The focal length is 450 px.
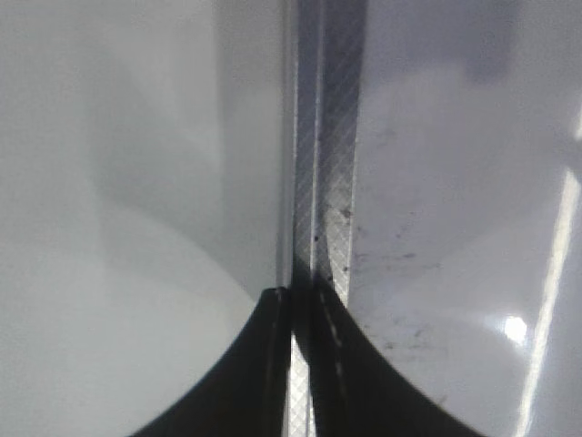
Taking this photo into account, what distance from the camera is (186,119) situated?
103mm

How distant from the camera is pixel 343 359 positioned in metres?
0.08

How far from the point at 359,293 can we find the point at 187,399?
6.3cm

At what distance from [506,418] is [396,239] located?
0.08 m

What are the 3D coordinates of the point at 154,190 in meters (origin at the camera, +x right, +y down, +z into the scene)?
(-0.033, -0.003, 0.107)

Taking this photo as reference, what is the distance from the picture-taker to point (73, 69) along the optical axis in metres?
0.10

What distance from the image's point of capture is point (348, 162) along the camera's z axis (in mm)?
110

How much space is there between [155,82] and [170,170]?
0.02 m

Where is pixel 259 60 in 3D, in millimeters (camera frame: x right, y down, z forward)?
(-7, -32, 102)

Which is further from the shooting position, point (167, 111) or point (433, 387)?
point (433, 387)

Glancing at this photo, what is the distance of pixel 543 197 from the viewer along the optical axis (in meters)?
0.12

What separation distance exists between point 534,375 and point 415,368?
40 millimetres

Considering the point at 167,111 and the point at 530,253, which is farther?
the point at 530,253

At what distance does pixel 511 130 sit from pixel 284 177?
58 mm

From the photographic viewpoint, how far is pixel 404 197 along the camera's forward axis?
0.376 feet

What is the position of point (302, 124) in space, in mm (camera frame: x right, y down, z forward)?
(3, -19, 105)

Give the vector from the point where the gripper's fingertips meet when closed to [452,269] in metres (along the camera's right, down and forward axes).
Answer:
(0.042, -0.013, 0.004)

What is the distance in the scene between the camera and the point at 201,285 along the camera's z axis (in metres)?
0.12

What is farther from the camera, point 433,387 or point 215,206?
point 433,387

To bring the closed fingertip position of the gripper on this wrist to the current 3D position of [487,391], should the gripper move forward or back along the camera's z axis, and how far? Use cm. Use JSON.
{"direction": "forward", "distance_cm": 2.0}

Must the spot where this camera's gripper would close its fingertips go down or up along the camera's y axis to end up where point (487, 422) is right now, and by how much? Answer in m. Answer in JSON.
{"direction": "down", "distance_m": 0.039}

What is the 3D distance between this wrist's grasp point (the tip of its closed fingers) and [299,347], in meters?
0.009

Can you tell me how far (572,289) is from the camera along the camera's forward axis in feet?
0.43

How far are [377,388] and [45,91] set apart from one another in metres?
0.09

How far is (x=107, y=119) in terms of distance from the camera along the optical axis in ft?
0.33
